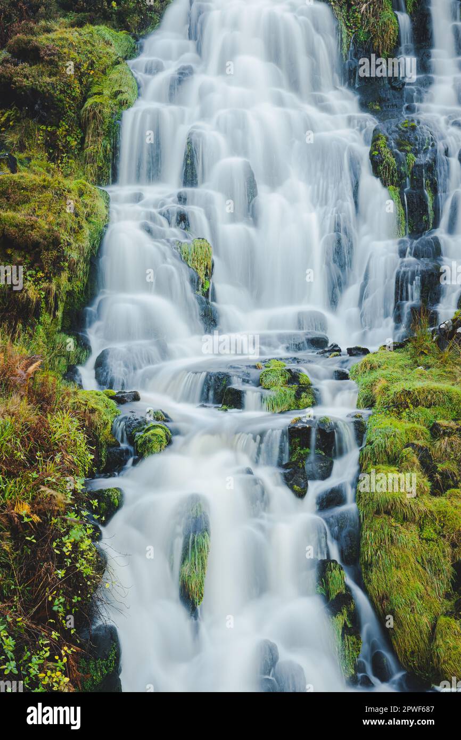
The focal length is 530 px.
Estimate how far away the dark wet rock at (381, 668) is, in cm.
545.7
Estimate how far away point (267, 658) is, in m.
5.500
